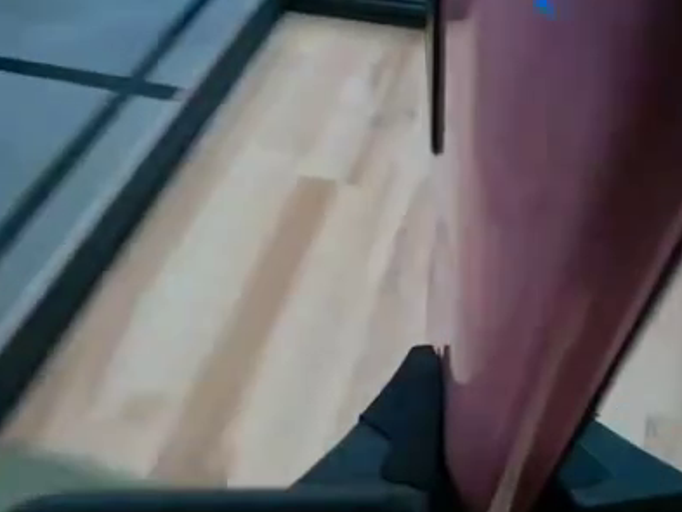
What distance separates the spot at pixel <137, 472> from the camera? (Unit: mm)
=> Depth: 315mm.
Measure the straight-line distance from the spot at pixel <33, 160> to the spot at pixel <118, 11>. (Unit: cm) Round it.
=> ~84cm
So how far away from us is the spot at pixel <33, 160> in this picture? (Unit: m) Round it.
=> It's 1.91m away.
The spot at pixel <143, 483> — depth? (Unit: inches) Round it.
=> It's roughly 12in from the lens.
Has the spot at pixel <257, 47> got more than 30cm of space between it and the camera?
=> yes
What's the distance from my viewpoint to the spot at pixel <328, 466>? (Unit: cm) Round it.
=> Maybe 6cm.
